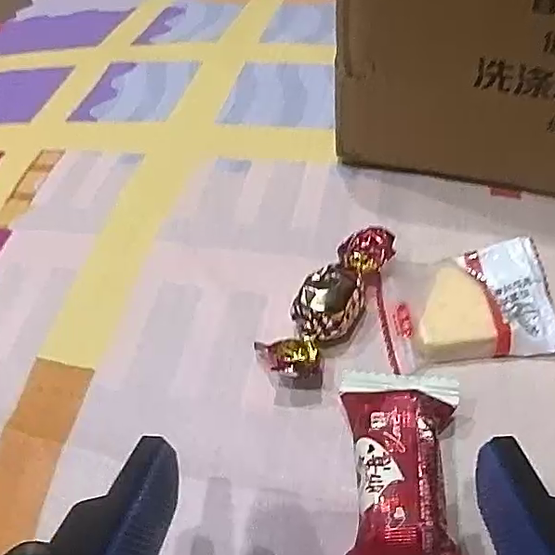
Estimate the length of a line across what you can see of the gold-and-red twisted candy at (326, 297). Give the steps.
Physical size: about 2.1 cm
Edge pixels: (303, 280), (357, 320)
Size in the image = sqrt((357 - 303)^2 + (320 - 280)^2) = 67 px
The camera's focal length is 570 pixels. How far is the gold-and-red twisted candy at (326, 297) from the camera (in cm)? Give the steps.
Depth = focal length * physical size / size in the image = 570 * 2.1 / 67 = 17.9 cm
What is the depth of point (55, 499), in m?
0.152
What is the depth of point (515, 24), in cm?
16.9
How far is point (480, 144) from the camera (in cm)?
21.4
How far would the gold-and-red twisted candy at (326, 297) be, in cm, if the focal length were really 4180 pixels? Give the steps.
Depth = focal length * physical size / size in the image = 4180 * 2.1 / 67 = 131.0 cm
